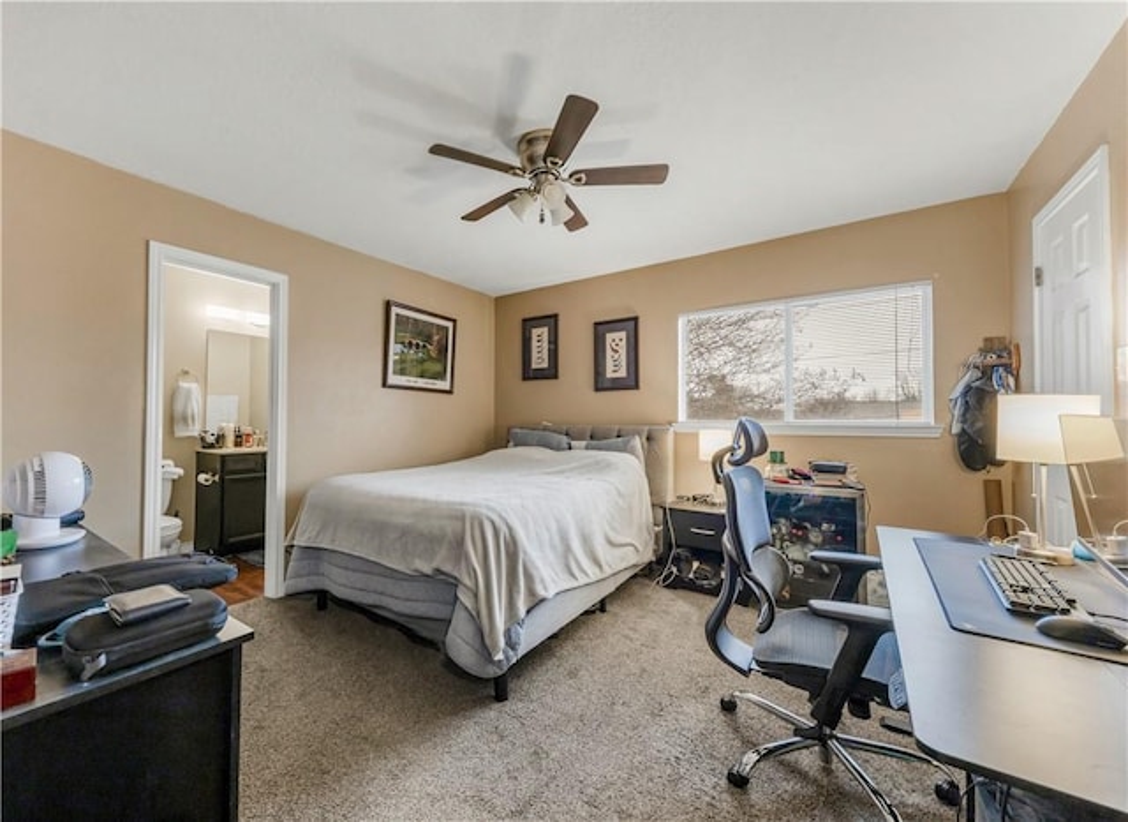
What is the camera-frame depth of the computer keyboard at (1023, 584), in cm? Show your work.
Opposite edges: (980, 561), (1077, 608)
True size across the line of sight ~ 29.0 cm
Size in the image = sqrt((1077 - 980)**2 + (608 - 561)**2) = 108 px
Focal length ~ 460 px
Depth = focal length * true size / size in the image = 460 * 29.0 / 108 = 123.5 cm
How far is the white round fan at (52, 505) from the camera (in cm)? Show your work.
Opposite edges: (48, 451), (48, 548)
True size across the line of sight ~ 31.8 cm
Size in the image = 548 - 451 = 97 px
Depth = focal length * true size / size in the image = 460 * 31.8 / 97 = 150.8 cm
